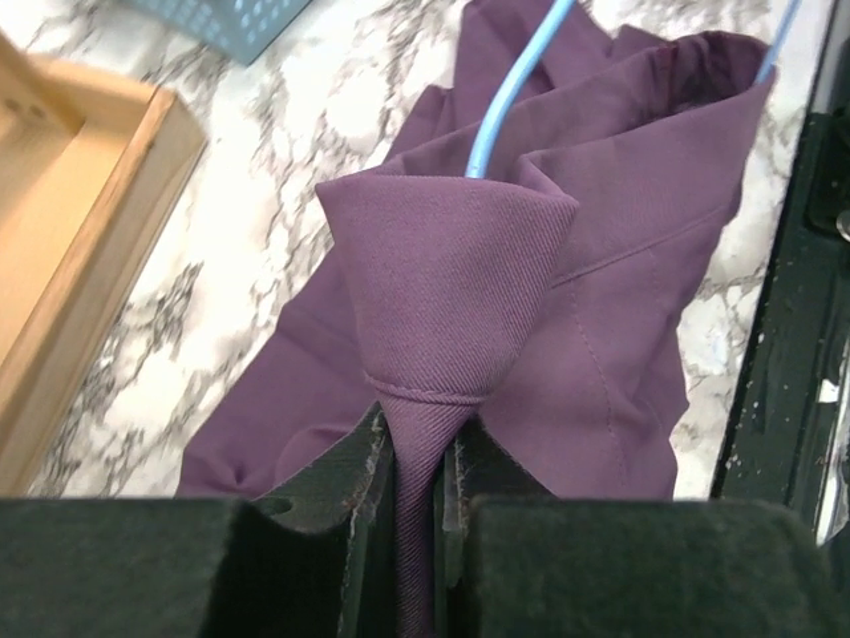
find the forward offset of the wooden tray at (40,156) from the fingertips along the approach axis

29.6 centimeters

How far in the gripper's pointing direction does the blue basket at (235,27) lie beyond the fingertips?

36.9 centimeters

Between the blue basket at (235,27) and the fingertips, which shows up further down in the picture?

the fingertips

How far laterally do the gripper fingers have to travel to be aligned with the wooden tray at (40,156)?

30.4 centimeters to the left

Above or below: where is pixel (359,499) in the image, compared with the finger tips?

below

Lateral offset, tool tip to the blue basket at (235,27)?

15.5 centimeters to the left

